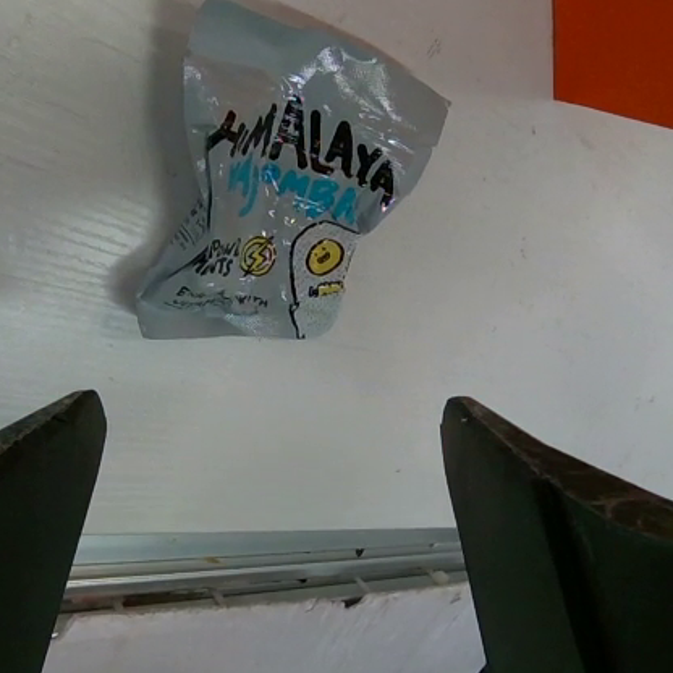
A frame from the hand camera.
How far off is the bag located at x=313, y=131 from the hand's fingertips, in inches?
3.3 in
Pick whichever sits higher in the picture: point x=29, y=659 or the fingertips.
the fingertips
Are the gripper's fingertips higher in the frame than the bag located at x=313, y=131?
no
